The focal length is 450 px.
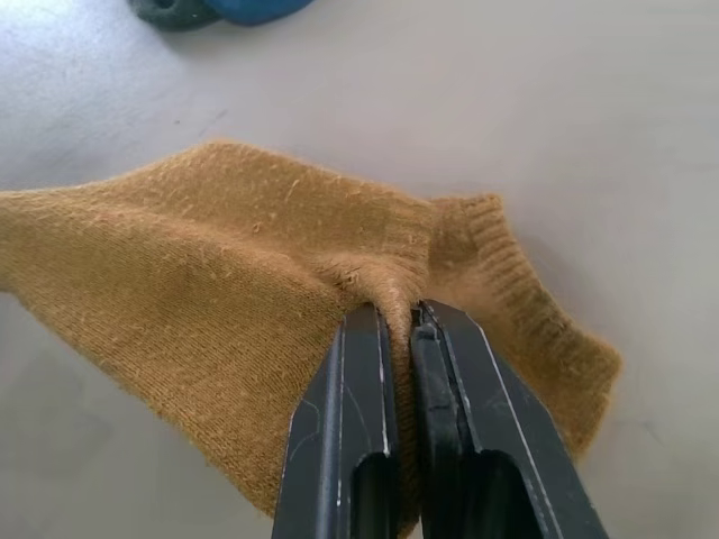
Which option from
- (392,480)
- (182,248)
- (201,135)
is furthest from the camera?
(201,135)

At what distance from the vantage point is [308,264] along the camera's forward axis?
113 millimetres

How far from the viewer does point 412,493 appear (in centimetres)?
7.0

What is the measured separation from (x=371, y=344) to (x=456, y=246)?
5.6cm

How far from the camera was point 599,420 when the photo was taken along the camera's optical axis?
10.0 cm

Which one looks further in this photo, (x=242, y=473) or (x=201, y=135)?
(x=201, y=135)

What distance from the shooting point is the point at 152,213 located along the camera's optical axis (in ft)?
0.42

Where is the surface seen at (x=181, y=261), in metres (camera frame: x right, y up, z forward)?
(-0.044, 0.002, 0.113)

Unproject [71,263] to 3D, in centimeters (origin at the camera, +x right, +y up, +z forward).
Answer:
(-7.7, 0.2, 11.9)

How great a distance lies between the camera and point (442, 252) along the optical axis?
0.396ft

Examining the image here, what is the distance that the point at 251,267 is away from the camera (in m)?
0.11

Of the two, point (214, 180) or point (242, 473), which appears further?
point (214, 180)

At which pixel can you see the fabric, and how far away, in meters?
[393,314], 0.083 meters

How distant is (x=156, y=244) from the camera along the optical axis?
4.53 inches

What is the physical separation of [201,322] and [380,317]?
0.160 ft

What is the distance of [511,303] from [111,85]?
0.26 metres

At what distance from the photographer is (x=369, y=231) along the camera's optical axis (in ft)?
0.39

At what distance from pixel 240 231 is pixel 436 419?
8.3 centimetres
